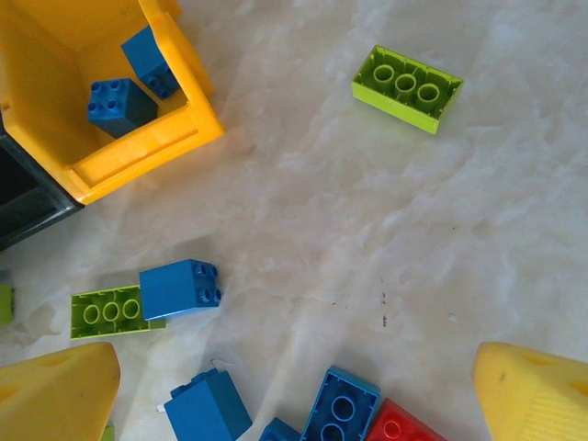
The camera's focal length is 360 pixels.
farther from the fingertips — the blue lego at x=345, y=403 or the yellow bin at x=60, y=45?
The yellow bin.
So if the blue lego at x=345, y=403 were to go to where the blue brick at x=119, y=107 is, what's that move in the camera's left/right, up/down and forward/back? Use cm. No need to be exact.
Left: 15 centimetres, up: 19 centimetres, forward: 5 centimetres.
